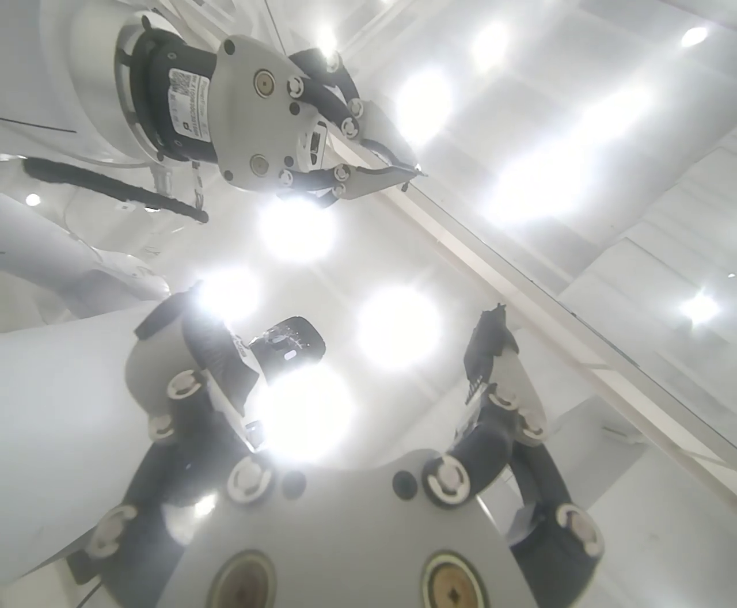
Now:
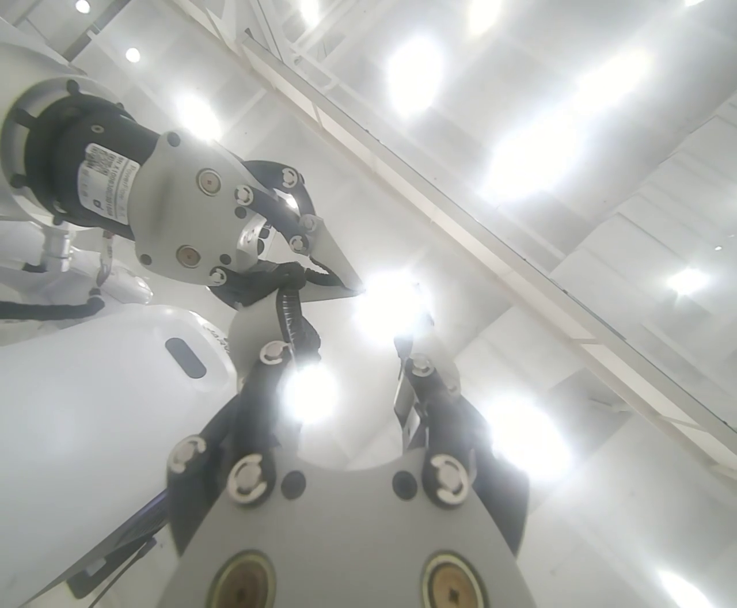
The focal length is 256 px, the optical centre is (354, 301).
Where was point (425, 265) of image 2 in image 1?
[431, 284]
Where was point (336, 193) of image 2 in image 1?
[346, 212]
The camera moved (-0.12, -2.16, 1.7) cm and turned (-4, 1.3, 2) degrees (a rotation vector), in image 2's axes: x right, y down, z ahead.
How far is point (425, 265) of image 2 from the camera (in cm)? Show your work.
Match in image 1: (431, 284)
Lens distortion: small
Without the rotation = (431, 284) rotated by (4, -1.3, -2) degrees = (424, 264)
Disparity in x = 424 - 425 = -1 px, too small to triangulate
Depth: about 335.6 cm
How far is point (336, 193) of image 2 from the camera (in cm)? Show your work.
Match in image 1: (346, 212)
Lens distortion: small
Without the rotation = (346, 212) rotated by (4, -1.3, -2) degrees = (336, 192)
Disparity in y = 192 - 193 = -1 px, too small to triangulate
Depth: about 363.2 cm
